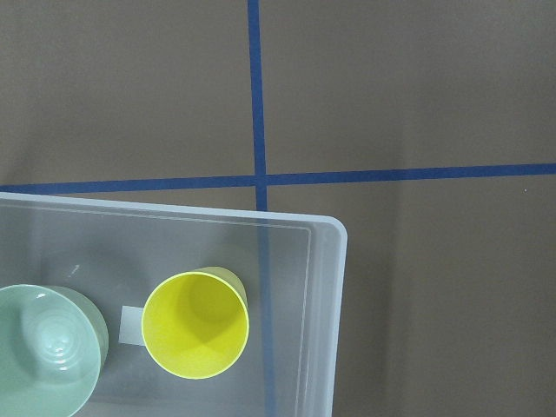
[INFO] the surface at (135, 219) distance from the tape crossing near (258, 181) (millimetres): 117
[INFO] viewer distance to the white label near (131, 326) (millimetres): 371
[INFO] the tape crossing near (258, 181) camera distance (millimetres): 365
[INFO] the cup near (195, 324) camera depth (millimetres): 354
